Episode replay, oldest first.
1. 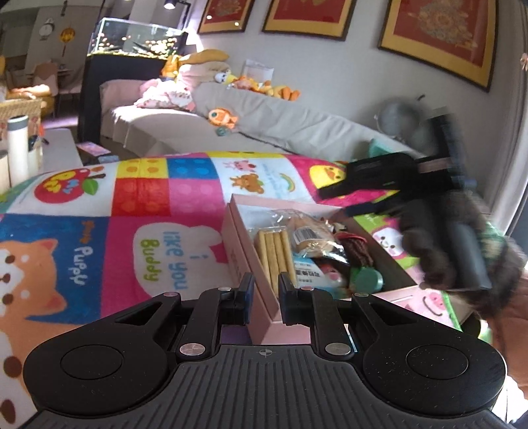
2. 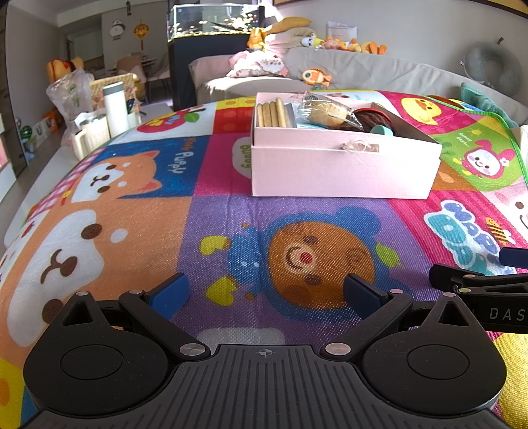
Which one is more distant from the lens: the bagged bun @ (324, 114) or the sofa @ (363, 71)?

sofa

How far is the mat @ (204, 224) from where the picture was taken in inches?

8.0

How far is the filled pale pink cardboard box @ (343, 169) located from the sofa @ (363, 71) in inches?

52.1

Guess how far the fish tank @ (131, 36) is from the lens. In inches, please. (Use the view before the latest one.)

62.6

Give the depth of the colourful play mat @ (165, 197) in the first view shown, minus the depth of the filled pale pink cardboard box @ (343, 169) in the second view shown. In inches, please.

6.7

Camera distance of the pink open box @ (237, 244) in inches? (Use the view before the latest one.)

10.8

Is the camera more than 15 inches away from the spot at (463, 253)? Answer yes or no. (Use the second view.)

No.

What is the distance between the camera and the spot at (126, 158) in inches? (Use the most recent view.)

12.3

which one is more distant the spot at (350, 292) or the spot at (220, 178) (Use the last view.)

spot at (220, 178)

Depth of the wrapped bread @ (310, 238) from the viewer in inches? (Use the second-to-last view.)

10.7

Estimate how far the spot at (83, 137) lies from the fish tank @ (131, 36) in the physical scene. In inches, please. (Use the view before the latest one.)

41.6

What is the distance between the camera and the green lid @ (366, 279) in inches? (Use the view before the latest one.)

10.8

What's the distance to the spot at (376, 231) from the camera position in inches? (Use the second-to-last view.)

18.8

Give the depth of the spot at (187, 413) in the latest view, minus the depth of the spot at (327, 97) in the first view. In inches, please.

-51.7

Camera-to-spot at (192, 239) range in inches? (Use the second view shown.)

7.4

